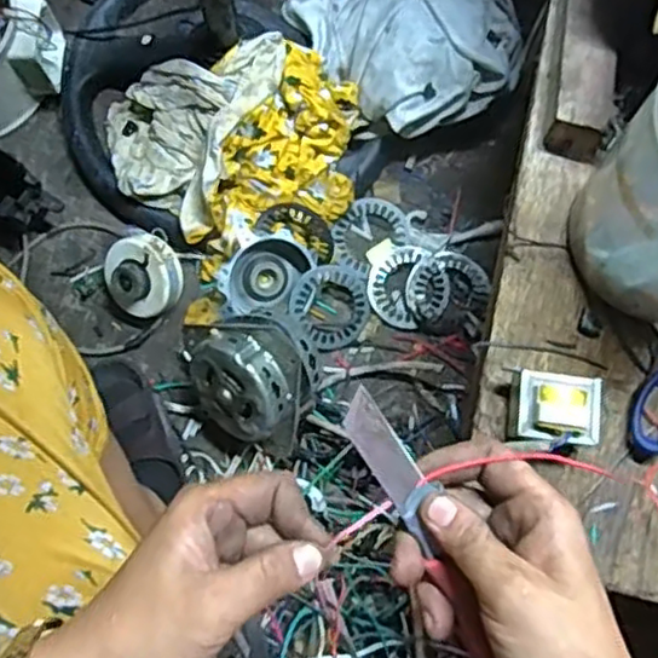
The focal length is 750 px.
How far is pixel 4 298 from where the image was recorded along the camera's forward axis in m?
0.473

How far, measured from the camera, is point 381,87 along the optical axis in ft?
2.773

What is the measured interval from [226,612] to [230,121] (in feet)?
2.003

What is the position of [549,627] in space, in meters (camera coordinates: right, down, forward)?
(0.085, 0.114, 0.304)

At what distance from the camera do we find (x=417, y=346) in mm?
869

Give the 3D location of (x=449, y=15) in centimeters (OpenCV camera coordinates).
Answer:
(13.3, -35.5, 82.8)

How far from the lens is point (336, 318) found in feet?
2.846

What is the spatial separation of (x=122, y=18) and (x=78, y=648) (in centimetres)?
86.6

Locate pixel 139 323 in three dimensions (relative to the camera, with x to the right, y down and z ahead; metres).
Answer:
(-0.221, -0.009, 0.865)

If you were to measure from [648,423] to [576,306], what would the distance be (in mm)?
92

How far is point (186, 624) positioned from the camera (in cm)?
30.0

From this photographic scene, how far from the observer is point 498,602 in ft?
1.027

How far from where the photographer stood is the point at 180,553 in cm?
31.7

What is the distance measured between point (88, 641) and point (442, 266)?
0.648 metres

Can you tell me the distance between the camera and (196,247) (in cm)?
87.5

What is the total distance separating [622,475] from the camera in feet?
1.692
